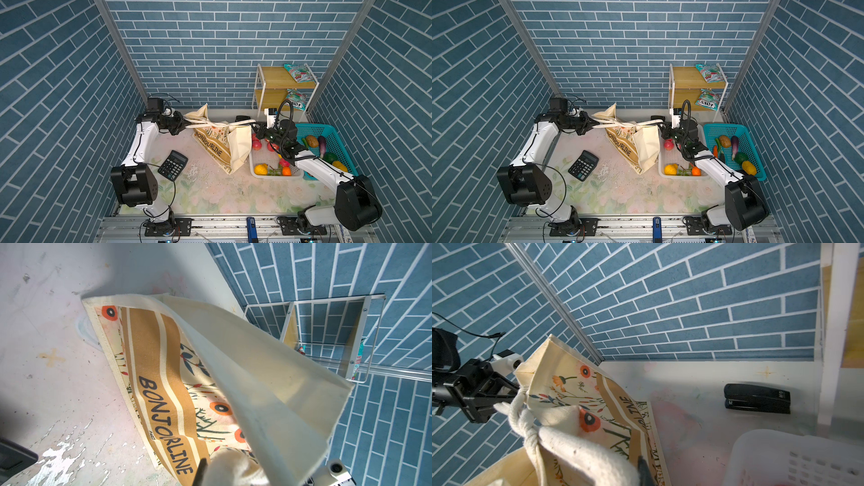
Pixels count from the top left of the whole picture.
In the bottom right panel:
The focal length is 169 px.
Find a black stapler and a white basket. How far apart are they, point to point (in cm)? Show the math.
Black stapler: at (756, 398), depth ~ 31.5 cm
White basket: at (800, 474), depth ~ 20.2 cm
Difference across the image ~ 7.6 cm
Depth difference = 31.5 - 20.2 = 11.3 cm
Total distance = sqrt(difference across the image**2 + depth difference**2) = sqrt(7.6**2 + 11.3**2) = 13.6 cm
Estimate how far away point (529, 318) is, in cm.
67.7
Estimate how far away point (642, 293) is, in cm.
49.3
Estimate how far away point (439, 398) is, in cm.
27.4
